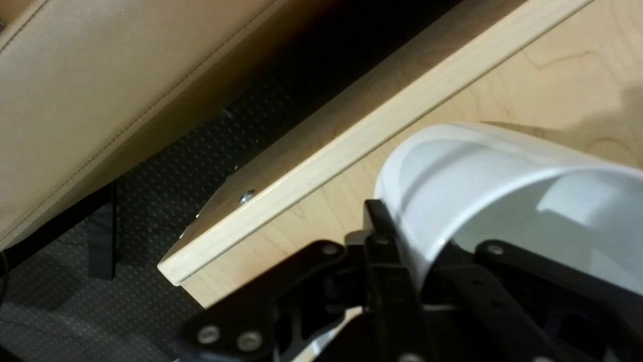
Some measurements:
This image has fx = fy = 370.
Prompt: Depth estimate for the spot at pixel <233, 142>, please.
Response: roughly 98.2 cm

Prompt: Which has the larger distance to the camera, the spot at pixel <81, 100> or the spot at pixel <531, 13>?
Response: the spot at pixel <81, 100>

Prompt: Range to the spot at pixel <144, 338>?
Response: roughly 124.6 cm

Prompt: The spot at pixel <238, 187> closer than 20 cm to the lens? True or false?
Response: false

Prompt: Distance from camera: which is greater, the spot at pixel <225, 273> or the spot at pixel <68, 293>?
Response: the spot at pixel <68, 293>

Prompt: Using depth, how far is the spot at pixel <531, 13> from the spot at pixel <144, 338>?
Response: roughly 141.1 cm

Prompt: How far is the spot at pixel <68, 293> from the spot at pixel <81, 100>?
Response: roughly 119.7 cm

